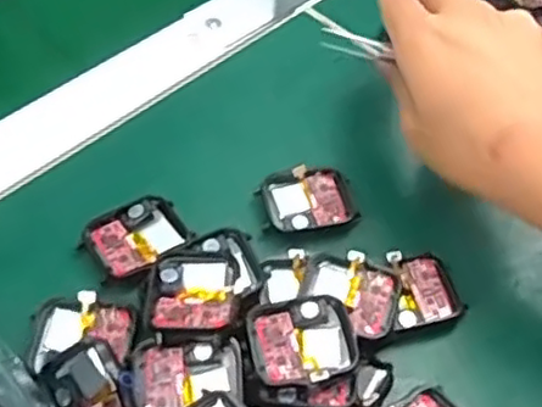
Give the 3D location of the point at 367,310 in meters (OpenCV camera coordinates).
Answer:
(0.041, 0.046, 0.326)

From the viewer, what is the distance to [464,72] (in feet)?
1.06

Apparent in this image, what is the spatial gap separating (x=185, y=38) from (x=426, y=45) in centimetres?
16.7

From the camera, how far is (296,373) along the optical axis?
29.8 cm

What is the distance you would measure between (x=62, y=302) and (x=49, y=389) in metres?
0.04

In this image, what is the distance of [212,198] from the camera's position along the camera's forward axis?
38.3cm

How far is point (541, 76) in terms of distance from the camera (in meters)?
0.32

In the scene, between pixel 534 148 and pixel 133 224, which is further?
pixel 133 224

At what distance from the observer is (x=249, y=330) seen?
309 millimetres

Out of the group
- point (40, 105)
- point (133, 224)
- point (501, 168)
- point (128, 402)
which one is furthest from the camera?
point (40, 105)

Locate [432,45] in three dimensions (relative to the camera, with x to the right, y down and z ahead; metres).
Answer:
(0.072, -0.070, 0.332)

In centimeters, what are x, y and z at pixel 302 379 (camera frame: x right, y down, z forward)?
(1.2, 6.9, 29.7)

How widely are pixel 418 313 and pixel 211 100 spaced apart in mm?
178

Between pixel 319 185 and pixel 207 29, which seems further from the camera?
pixel 207 29

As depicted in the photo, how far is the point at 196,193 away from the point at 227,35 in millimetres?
113

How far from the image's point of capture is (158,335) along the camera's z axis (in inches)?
11.76

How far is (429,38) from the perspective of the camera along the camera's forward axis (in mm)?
333

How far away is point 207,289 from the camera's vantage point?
317mm

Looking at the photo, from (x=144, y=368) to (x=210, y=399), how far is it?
1.20 inches

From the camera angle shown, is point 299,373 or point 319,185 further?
point 319,185

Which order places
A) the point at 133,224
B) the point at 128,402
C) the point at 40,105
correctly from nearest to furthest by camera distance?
the point at 128,402 → the point at 133,224 → the point at 40,105

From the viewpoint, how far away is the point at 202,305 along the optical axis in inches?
12.16

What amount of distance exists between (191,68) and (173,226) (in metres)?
0.12
